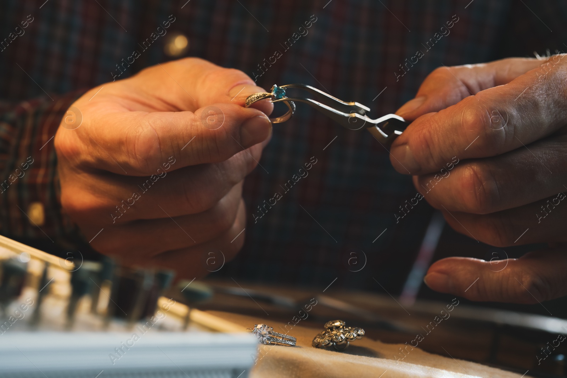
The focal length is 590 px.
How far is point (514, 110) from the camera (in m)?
0.22
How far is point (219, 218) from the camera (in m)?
0.27
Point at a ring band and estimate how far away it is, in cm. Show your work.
Pixel: (273, 96)
Opposite edges: (251, 94), (295, 111)
Size in pixels = √((295 − 251)² + (111 − 94)²) = 47 px
Real size ≈ 1.9 cm
Depth = focal length × real size ÷ size in pixels = 590 × 1.9 ÷ 47 = 23.9 cm
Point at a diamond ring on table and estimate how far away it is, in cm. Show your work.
Pixel: (337, 335)
Opposite edges: (313, 340), (363, 331)
Size in pixels = √((363 − 313)² + (340 − 331)²) = 51 px
Real size ≈ 2.0 cm
Depth = focal length × real size ÷ size in pixels = 590 × 2.0 ÷ 51 = 23.1 cm
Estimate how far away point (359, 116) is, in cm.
24.9
